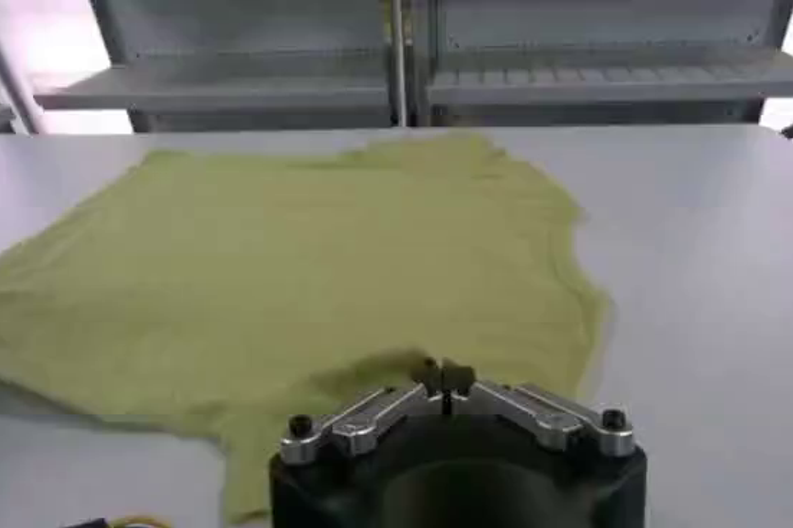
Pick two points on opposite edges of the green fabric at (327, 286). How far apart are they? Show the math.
Actual size: about 45.9 cm
Endpoints: (45, 395), (568, 194)
Size in the image = sqrt((568 - 45)^2 + (395 - 194)^2) = 560 px
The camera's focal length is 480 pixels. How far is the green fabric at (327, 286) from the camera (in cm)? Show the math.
Distance = focal length * actual size / size in the image = 480 * 45.9 / 560 = 39.3 cm
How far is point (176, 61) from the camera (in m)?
1.399
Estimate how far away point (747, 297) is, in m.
0.361
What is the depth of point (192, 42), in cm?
141.5
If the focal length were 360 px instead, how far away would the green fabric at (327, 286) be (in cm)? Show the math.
Distance = focal length * actual size / size in the image = 360 * 45.9 / 560 = 29.5 cm
